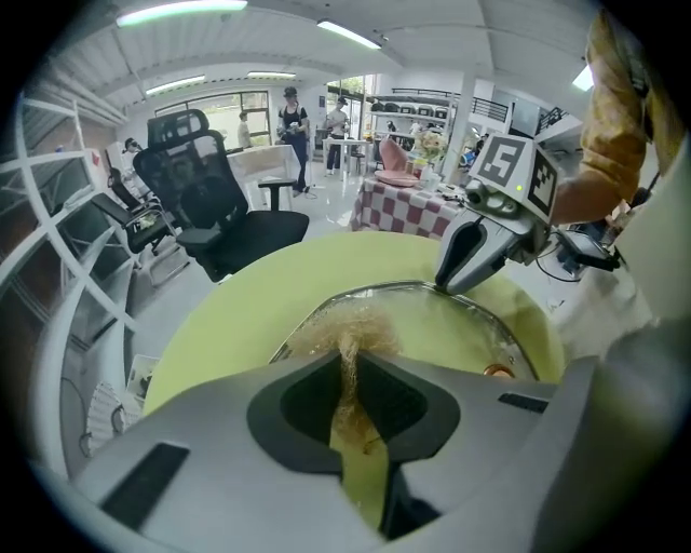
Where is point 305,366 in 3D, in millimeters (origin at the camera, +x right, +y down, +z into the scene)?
(-22, 51, 78)

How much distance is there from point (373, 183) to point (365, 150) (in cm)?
333.6

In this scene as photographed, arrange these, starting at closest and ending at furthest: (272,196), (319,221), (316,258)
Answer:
1. (316,258)
2. (272,196)
3. (319,221)

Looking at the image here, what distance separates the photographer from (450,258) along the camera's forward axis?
19.3 cm

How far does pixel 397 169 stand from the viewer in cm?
118.8

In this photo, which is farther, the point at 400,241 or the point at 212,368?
the point at 400,241

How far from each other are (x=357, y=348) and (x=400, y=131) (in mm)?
4582

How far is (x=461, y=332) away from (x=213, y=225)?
108.1 cm

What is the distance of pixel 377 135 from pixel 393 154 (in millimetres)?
3200

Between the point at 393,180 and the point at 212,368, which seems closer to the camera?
the point at 212,368

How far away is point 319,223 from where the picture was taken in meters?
1.82

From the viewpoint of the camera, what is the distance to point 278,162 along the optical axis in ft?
4.32

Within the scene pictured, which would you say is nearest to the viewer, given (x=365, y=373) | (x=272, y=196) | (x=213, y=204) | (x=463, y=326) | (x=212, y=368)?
(x=365, y=373)

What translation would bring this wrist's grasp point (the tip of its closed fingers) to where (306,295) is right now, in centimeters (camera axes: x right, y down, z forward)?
(-5.7, -2.4, 8.6)

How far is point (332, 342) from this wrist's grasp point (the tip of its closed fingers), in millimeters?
19

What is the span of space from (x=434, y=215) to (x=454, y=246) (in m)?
0.57

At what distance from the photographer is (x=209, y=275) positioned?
1.930 feet

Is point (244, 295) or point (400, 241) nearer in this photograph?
point (244, 295)

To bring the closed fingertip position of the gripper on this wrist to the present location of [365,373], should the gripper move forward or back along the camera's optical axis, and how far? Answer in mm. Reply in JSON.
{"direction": "back", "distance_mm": 20}

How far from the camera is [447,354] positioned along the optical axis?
0.486 ft

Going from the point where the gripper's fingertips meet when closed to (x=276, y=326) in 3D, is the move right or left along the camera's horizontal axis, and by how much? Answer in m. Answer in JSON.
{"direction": "left", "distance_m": 0.083}

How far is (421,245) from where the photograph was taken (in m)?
0.28

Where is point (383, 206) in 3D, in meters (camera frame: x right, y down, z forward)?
(0.195, -0.331, 0.794)

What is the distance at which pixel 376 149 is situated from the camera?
3.16 m

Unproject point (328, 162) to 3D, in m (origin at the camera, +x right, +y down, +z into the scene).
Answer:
(-0.370, -2.354, 3.141)

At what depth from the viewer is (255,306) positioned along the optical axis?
0.18 meters

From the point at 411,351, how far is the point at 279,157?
1.77 meters
